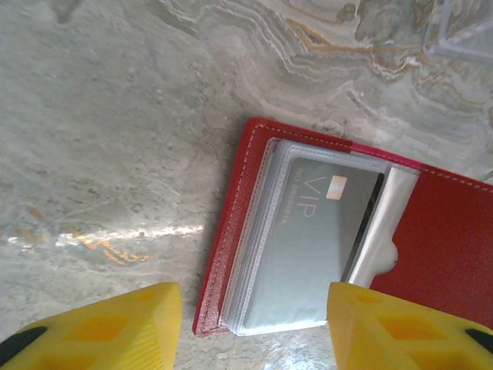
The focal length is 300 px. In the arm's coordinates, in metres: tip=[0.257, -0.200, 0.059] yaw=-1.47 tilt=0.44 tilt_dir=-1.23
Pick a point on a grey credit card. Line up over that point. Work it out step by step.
Grey credit card: pixel (316, 240)
Spot straight below the gripper: (212, 235)
Gap right in the image ≈ 0.046 m
Gap up in the image ≈ -0.008 m
Image right, in the arm's axes = (cos(yaw), sin(yaw)) = (cos(-1.47), sin(-1.47)) = (0.101, -0.995)
Image up, in the arm's axes = (-sin(yaw), cos(yaw)) = (0.995, 0.101)
Move = gap right * image right + gap up * image up = 0.046 * (0.101, -0.995) + (-0.008) * (0.995, 0.101) = (-0.003, -0.047) m
New position = tip + move = (0.257, -0.200) + (-0.003, -0.047) = (0.254, -0.247) m
Distance to move = sqrt((-0.003)^2 + (-0.047)^2) = 0.047 m
Lined up before moving (within 0.02 m)? 0.047 >= 0.02, so no
